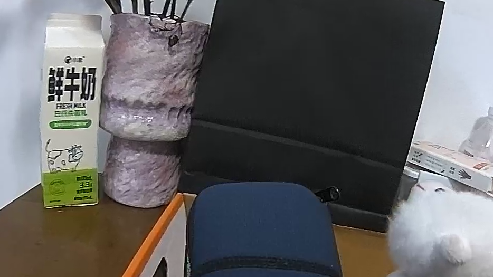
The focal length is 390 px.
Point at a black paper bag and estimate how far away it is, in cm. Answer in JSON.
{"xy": [313, 77], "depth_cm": 42.2}
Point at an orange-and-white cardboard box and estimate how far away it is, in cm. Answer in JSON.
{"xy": [155, 270], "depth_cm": 29.2}
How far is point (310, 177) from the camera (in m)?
0.460
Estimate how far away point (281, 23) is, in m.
0.406
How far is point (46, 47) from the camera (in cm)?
36.2
